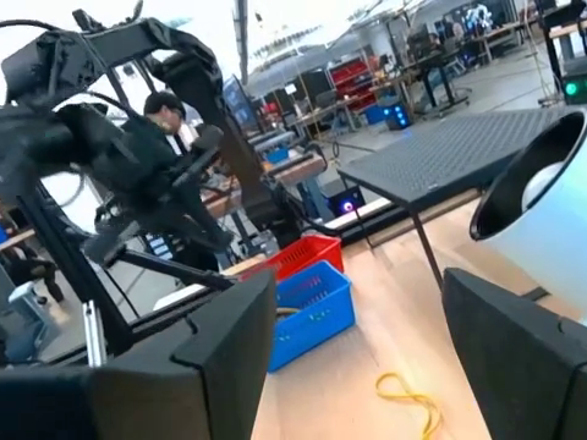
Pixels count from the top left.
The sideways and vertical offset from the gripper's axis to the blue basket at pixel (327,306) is 1 centimeter to the left and 21 centimeters down.
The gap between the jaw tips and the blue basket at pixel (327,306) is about 37 centimeters.
